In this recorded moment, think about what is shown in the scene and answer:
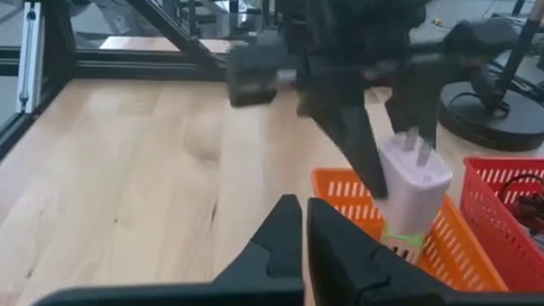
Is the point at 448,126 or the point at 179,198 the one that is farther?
the point at 448,126

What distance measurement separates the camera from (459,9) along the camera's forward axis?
371.8cm

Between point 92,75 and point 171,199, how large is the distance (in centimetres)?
31.6

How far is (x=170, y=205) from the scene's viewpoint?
1.176ft

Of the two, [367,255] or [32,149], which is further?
[32,149]

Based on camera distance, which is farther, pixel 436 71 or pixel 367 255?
pixel 436 71

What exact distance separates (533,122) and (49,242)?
1.888 ft

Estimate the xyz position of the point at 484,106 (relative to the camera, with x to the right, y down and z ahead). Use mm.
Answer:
(296, -65, 509)

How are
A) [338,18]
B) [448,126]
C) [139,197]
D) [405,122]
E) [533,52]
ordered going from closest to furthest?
1. [338,18]
2. [405,122]
3. [139,197]
4. [448,126]
5. [533,52]

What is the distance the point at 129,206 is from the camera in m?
0.35

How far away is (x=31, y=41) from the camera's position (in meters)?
0.49

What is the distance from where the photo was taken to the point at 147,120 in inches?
19.02

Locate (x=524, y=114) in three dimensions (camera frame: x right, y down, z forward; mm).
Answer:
(348, -53, 501)

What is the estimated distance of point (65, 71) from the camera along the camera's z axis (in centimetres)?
55.3

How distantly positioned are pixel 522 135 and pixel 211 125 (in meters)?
0.40

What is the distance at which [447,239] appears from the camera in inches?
11.46

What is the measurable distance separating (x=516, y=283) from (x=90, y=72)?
593mm

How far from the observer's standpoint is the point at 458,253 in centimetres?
27.8

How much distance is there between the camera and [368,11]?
206 millimetres

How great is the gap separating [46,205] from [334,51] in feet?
0.99

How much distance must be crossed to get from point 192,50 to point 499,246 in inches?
18.23

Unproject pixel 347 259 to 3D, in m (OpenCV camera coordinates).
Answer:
(0.014, 0.020, 0.069)

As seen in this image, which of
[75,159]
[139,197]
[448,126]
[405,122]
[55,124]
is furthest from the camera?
[448,126]
